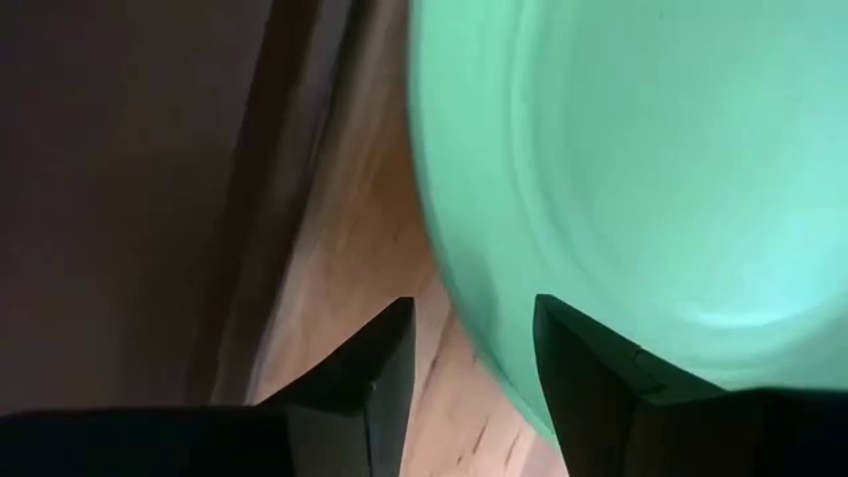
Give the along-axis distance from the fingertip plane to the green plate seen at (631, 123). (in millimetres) 40 millimetres
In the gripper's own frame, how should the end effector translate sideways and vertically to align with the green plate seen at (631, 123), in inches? 2.0 inches to the right / 1.7 inches up
